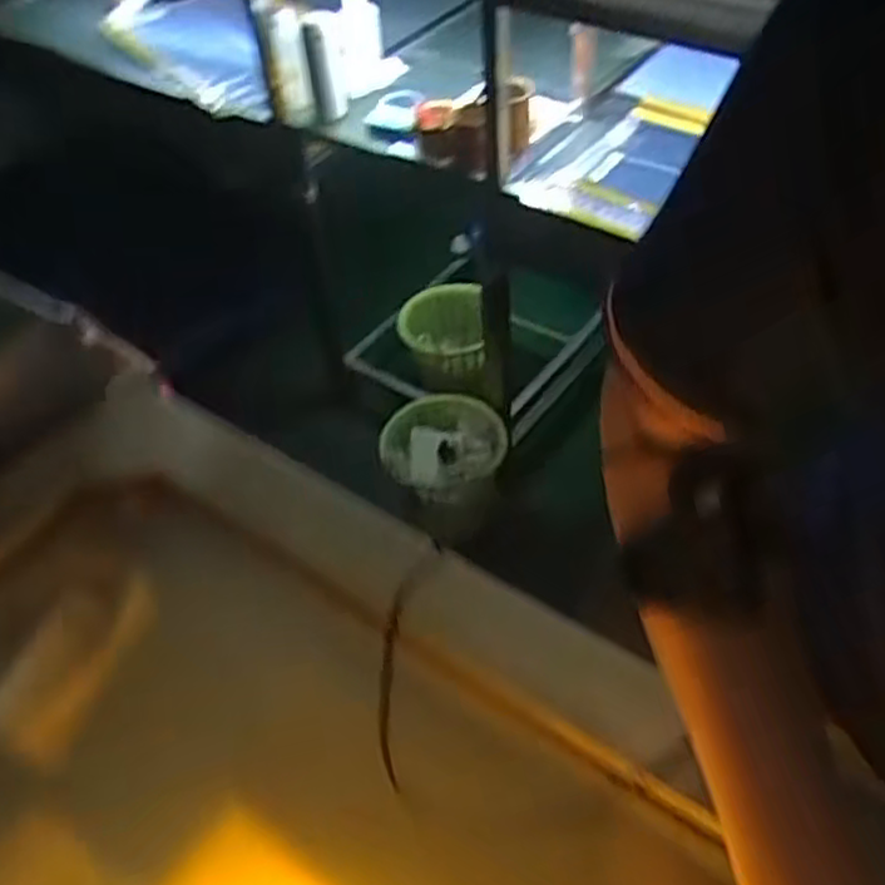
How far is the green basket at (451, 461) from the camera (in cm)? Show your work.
Edge pixels: (441, 393), (441, 546)
Physical size ≈ 32.1 cm
Size in the image = 546 − 393 = 153 px
Focal length ≈ 860 px
Distance = focal length × physical size ÷ size in the image = 860 × 32.1 ÷ 153 = 180.4 cm
